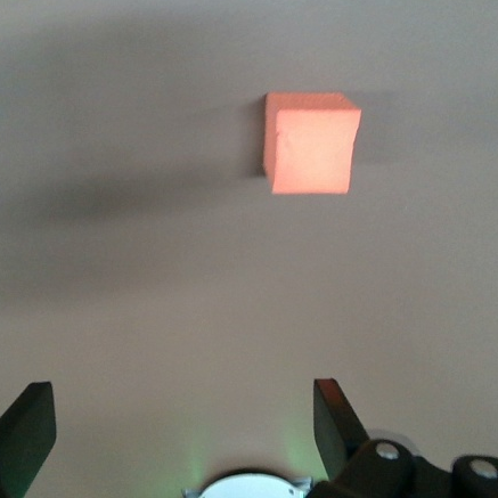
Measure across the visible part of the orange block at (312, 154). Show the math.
Real size ≈ 8.1 cm
Edges: (312, 92), (312, 193)
Apparent size = 193 - 92 = 101 px
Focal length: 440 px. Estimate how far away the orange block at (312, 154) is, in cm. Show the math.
Distance = focal length * real size / apparent size = 440 * 8.1 / 101 = 35.3 cm
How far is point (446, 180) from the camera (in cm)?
39.5
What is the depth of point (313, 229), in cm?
41.9
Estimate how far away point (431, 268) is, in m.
0.442
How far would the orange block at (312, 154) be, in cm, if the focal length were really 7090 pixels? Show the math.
Distance = focal length * real size / apparent size = 7090 * 8.1 / 101 = 568.6 cm
